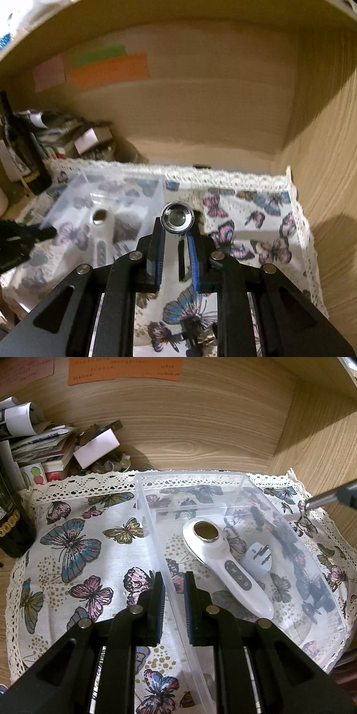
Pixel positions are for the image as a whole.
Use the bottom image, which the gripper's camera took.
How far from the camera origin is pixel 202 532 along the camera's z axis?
0.19m

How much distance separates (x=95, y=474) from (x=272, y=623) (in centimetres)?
26.4

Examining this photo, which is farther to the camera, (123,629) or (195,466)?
(195,466)

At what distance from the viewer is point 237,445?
1.195 ft

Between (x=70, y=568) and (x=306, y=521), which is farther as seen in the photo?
(x=306, y=521)

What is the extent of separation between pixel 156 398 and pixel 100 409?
105 mm

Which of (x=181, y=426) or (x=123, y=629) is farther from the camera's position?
(x=181, y=426)

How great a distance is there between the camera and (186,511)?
258mm

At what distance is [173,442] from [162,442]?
0.02m

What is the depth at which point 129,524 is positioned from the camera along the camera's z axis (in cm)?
22.7

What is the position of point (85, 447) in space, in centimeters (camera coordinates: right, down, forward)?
(-14.2, -13.5, 20.5)

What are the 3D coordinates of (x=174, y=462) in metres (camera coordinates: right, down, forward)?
(-0.007, -0.166, 0.359)

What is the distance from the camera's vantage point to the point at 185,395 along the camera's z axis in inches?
9.67

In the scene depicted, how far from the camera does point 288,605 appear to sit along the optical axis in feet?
0.58

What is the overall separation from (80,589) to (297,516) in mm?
427

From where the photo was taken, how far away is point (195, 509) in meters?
0.26

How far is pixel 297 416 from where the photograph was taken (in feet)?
0.91
